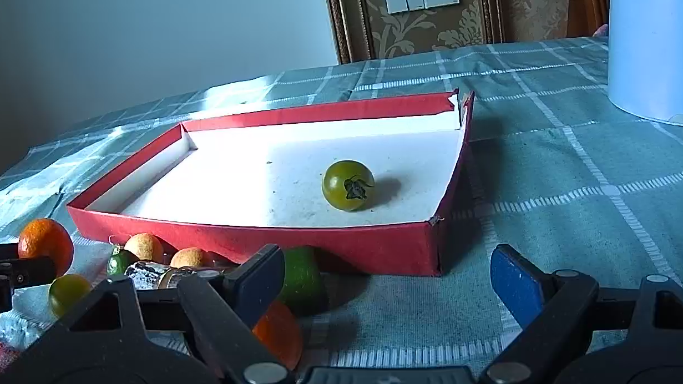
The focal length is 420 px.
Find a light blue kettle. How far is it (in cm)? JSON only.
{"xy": [675, 3], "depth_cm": 28.3}
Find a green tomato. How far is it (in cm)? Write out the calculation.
Location: (348, 185)
Edge pixels: (333, 207), (361, 163)
Apparent size = √((361 − 333)² + (207 − 163)²) = 52 px
Actual size ≈ 3.4 cm
Distance = focal length × actual size ÷ apparent size = 420 × 3.4 ÷ 52 = 27.5 cm
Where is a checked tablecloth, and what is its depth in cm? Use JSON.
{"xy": [642, 192], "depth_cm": 23.9}
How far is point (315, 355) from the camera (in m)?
0.172
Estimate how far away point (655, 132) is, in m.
0.306
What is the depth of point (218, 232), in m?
0.224
